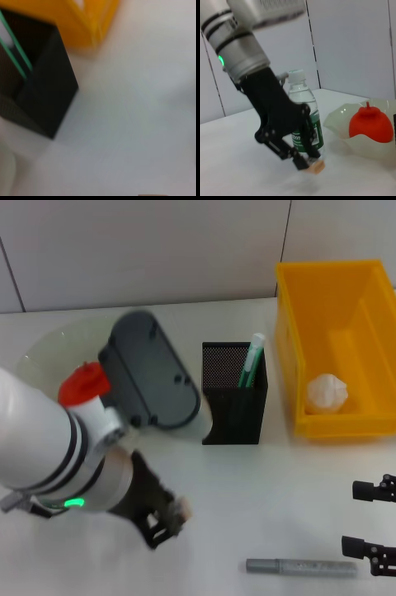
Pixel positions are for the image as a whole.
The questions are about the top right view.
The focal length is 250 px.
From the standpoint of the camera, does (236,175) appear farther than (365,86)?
No

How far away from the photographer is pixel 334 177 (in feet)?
1.356

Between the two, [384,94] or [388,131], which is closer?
[388,131]

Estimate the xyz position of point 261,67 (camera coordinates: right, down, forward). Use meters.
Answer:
(-0.044, -0.037, 0.303)

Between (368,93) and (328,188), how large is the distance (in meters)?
0.466

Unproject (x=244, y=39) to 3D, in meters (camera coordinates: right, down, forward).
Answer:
(-0.063, -0.069, 0.295)

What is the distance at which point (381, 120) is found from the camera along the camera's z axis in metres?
0.484

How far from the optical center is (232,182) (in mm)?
455

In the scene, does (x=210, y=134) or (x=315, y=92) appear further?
(x=315, y=92)

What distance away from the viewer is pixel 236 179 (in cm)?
46.3

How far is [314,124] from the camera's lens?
0.447 m

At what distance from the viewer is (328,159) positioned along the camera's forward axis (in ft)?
1.553

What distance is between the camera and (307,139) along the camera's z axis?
0.354 m

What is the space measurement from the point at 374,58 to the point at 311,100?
36.0cm

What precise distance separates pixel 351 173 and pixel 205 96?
2.023 feet

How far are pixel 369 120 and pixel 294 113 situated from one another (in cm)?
22.3

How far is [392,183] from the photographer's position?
1.225ft
